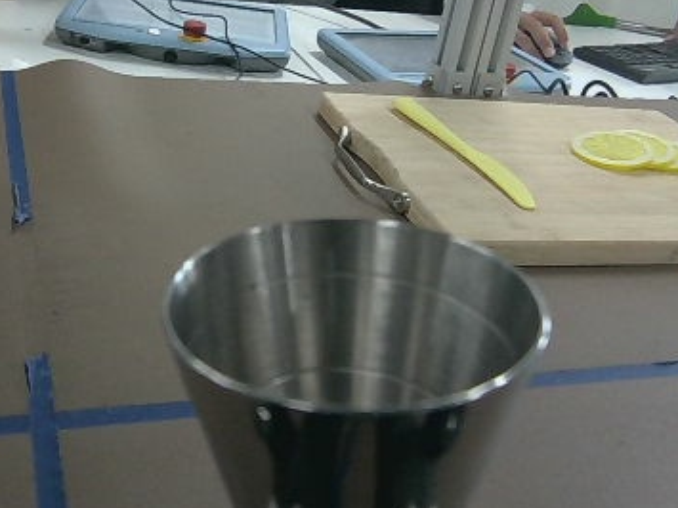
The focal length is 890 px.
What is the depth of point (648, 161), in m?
0.646
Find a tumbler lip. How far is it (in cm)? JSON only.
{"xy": [453, 400], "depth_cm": 17.0}
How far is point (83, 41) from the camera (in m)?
1.094
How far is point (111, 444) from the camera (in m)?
0.337
